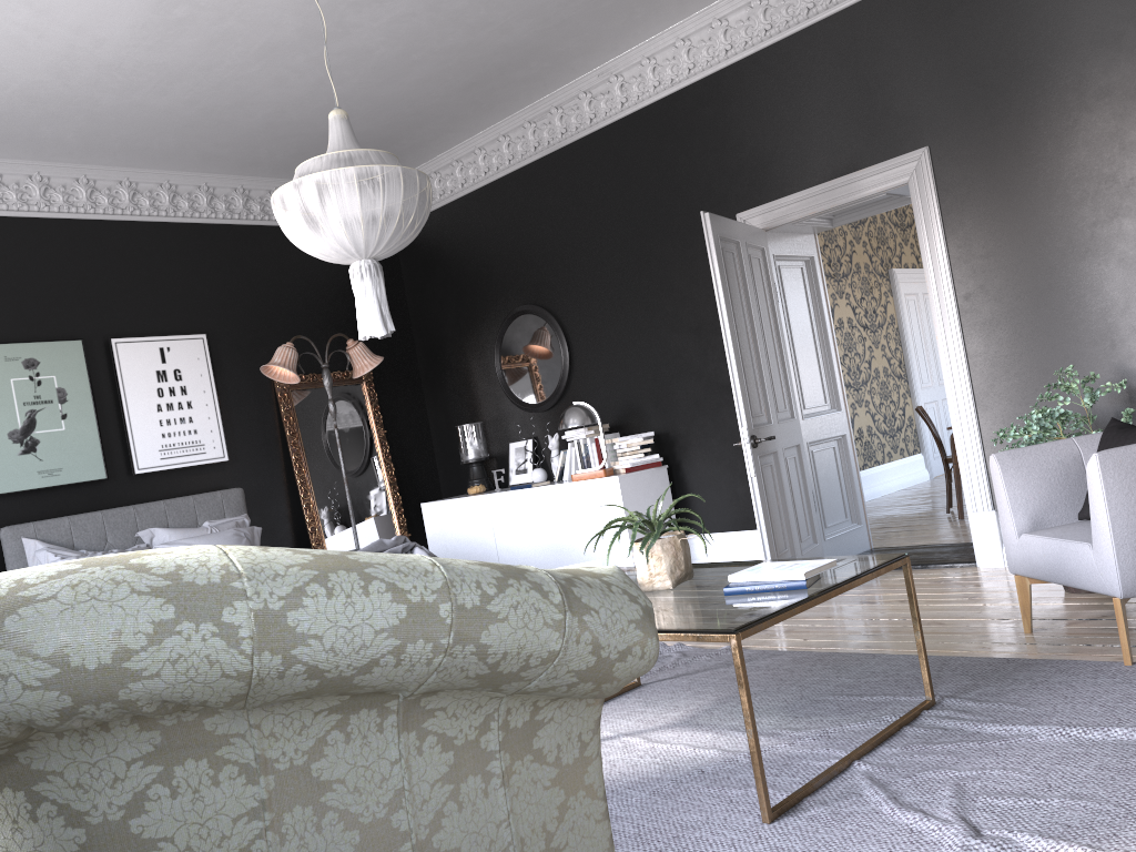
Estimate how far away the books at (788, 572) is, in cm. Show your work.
Edge pixels: (729, 574), (831, 568)
Real size ≈ 35.2 cm
Apparent size = √((831 - 729)² + (574 - 568)²) = 102 px
Focal length ≈ 980 px
Distance = focal length · real size / apparent size = 980 · 35.2 / 102 = 338.2 cm
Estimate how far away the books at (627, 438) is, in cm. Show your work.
Edge pixels: (604, 438), (654, 436)
Real size ≈ 37.6 cm
Apparent size = √((654 - 604)² + (438 - 436)²) = 50 px
Distance = focal length · real size / apparent size = 980 · 37.6 / 50 = 737.0 cm
